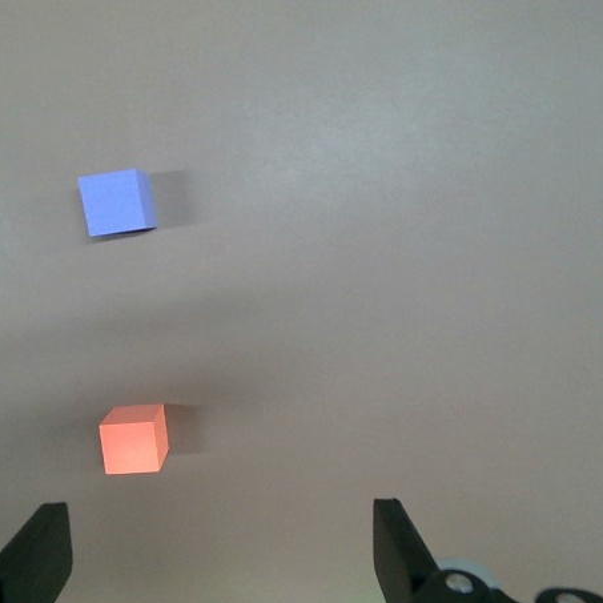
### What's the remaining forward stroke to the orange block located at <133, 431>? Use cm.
The orange block located at <133, 431> is 40.0 cm ahead.

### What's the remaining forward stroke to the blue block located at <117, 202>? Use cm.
The blue block located at <117, 202> is 37.7 cm ahead.

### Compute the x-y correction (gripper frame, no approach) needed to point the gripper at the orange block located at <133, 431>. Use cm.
To line the gripper up with the orange block located at <133, 431> in its own frame, it should move 12.2 cm to the left and 11.0 cm down.

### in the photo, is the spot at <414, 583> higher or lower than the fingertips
The spot at <414, 583> is lower in the photo.

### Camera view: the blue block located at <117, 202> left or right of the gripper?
Left, no doubt.

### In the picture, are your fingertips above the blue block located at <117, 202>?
No.

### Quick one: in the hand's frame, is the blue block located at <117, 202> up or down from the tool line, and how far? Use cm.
In the gripper frame, the vertical correction needed to align with the blue block located at <117, 202> is 13.7 cm up.

